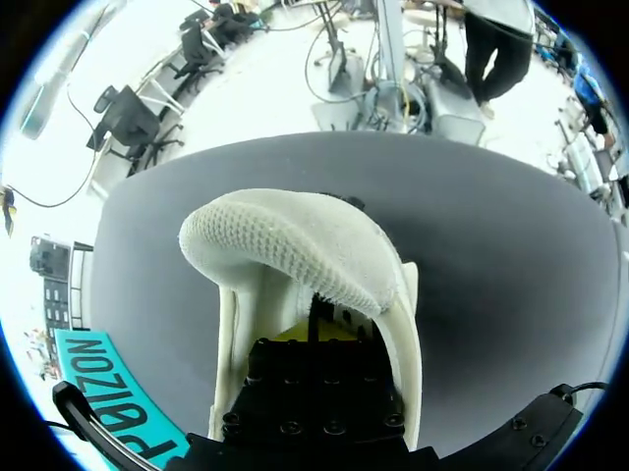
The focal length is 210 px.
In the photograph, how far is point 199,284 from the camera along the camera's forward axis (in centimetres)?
18.1

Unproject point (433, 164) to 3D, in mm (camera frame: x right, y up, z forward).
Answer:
(95, 63, 141)

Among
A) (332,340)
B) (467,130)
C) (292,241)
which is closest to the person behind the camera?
(292,241)

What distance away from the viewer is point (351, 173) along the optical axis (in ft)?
0.523

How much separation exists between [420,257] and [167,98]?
10.322 ft

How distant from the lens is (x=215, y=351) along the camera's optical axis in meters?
0.160

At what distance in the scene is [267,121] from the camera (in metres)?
1.279

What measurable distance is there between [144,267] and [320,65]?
1946 millimetres

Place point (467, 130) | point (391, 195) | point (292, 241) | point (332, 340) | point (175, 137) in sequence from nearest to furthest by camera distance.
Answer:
point (292, 241) < point (332, 340) < point (391, 195) < point (467, 130) < point (175, 137)

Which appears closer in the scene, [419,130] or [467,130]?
[467,130]

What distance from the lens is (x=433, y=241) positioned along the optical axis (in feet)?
0.424

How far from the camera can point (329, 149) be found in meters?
0.171

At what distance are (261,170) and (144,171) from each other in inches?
12.72

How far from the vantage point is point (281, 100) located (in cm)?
130.7

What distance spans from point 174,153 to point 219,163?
2.070 metres

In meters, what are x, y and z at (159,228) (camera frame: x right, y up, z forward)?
(-0.214, 0.018, 0.225)

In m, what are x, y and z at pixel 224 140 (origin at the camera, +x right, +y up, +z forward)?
(-0.717, 0.790, 1.375)

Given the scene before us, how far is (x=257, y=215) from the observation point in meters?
0.069

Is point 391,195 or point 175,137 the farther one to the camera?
point 175,137

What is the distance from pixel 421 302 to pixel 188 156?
12.90 inches

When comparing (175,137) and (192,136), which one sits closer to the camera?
(192,136)

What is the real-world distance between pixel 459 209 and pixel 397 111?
0.928 metres

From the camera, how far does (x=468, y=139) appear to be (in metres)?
0.653
